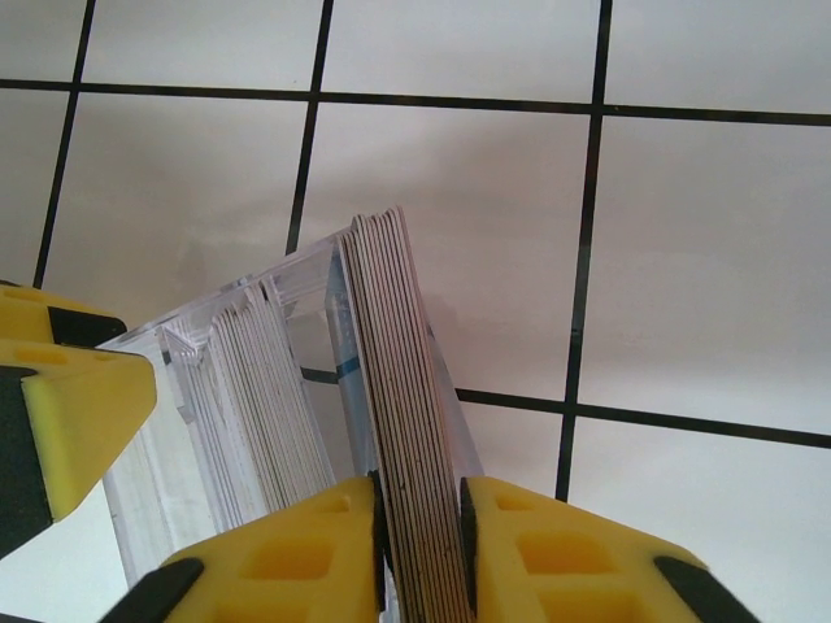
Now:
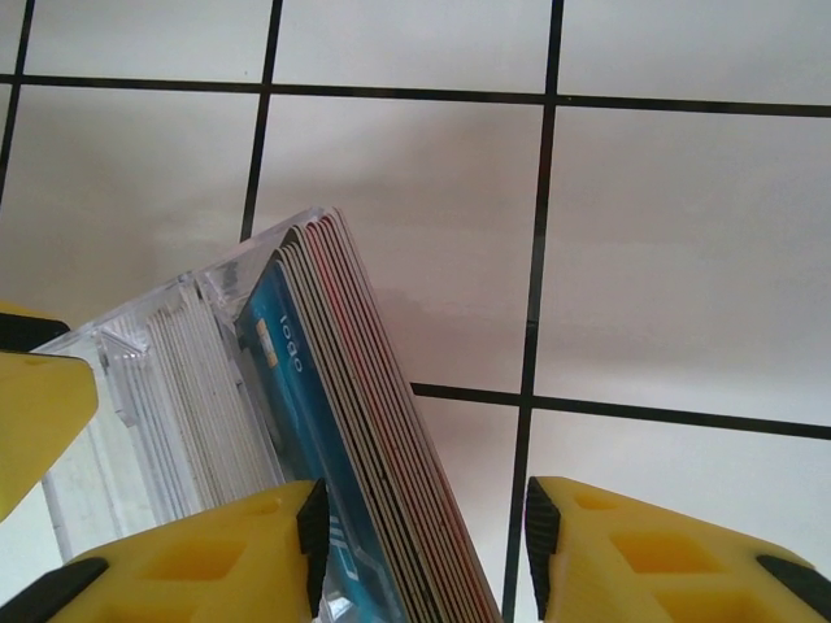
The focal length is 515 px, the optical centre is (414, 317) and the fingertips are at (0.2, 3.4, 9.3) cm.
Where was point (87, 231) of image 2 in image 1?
[140, 235]
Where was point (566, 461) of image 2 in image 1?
[609, 470]
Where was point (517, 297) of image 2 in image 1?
[562, 306]
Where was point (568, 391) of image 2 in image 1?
[610, 399]
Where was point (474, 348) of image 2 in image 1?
[520, 355]
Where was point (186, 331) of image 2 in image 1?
[252, 331]
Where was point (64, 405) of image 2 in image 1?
[128, 399]
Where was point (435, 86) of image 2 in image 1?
[485, 95]
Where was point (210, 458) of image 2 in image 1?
[274, 457]
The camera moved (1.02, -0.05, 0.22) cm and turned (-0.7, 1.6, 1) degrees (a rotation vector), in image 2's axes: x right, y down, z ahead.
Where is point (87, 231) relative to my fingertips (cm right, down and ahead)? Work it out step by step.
Match in image 1: (140, 235)
Lens distortion: small
Corrected for the turn = (140, 235) rotated by (0.7, -1.6, -1) degrees = (119, 232)
Disparity in x = 119 - 87 = 32 px
Pixels from centre = 119 - 414 = -295 px
Depth = (focal length * move right - pixels from centre * move ahead) / disparity = (515 * 1.02 - (-295) * 0.22) / 32 = (525.3 - (-64.9)) / 32 = 590.2 / 32 = 18.4 cm
Right of the camera ~ -11.9 cm
Down from the camera ~ -3.1 cm
From the fingertips = (right, down, depth) - fingertips = (-11.9, -3.1, 18.4) - (0.2, 3.4, 9.3) = (-12.1, -6.5, 9.1) cm
Between the fingers? no
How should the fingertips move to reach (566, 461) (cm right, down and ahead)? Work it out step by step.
Match in image 1: (609, 470)
Lens distortion: small
Corrected for the turn = (609, 470) rotated by (0.7, -1.6, -1) degrees = (595, 458)
Disparity in x = 595 - 566 = 29 px
Pixels from centre = 595 - 414 = 181 px
Depth = (focal length * move right - pixels from centre * move ahead) / disparity = (515 * 1.02 - 181 * 0.22) / 29 = (525.3 - 39.82) / 29 = 485.48 / 29 = 16.7 cm
Right of the camera = (x - centre x) * depth / focal length = (566 - 414) * 16.7 / 515 = 4.9 cm
Down from the camera = (y - centre y) * depth / focal length = (461 - 317) * 16.7 / 515 = 4.7 cm
From the fingertips = (right, down, depth) - fingertips = (4.9, 4.7, 16.7) - (0.2, 3.4, 9.3) = (4.7, 1.3, 7.4) cm
Between the fingers? no
